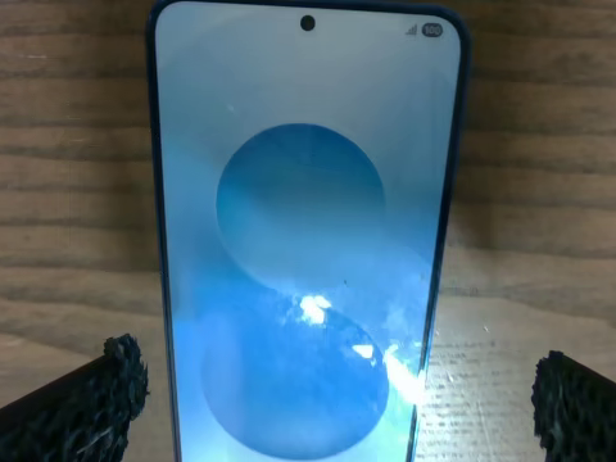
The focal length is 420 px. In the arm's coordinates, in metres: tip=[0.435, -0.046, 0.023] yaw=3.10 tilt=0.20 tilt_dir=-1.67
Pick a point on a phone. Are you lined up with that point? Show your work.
Phone: at (308, 89)
Going straight down, the gripper lands at: (335, 335)
Gap right in the picture: about -0.008 m
Gap up in the picture: about 0.064 m
Picture right, in the arm's axes = (cos(yaw), sin(yaw)) = (cos(3.10), sin(3.10)) = (-0.999, 0.042)
Picture up, in the arm's axes = (-sin(yaw), cos(yaw)) = (-0.042, -0.999)
Move = gap right * picture right + gap up * picture up = -0.008 * (-0.999, 0.042) + 0.064 * (-0.042, -0.999) = (0.005, -0.064) m
Target = tip + move = (0.435, -0.046) + (0.005, -0.064) = (0.440, -0.110) m
Distance to move = sqrt(0.005^2 + (-0.064)^2) = 0.064 m
Lined up (within 0.02 m)? 0.064 >= 0.02, so no
